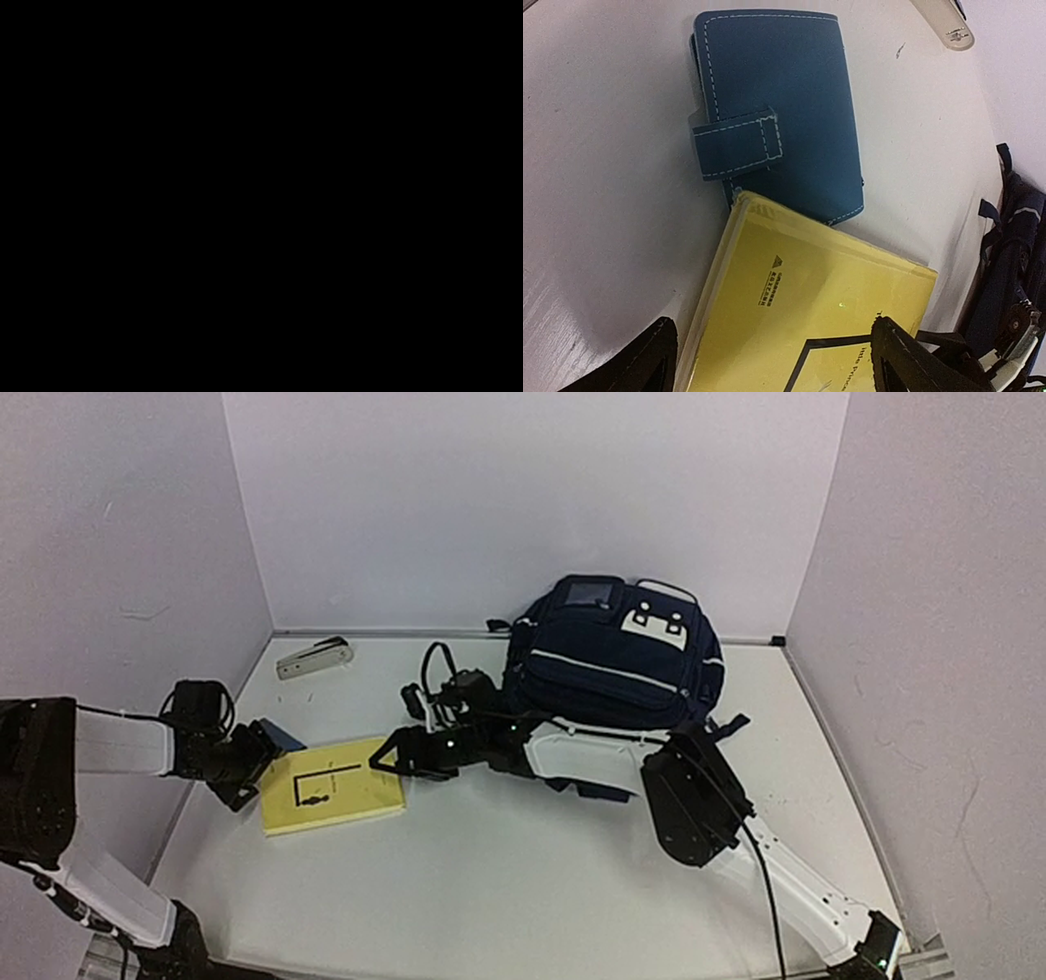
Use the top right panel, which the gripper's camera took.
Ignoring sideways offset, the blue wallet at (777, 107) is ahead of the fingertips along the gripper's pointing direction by 5 cm.
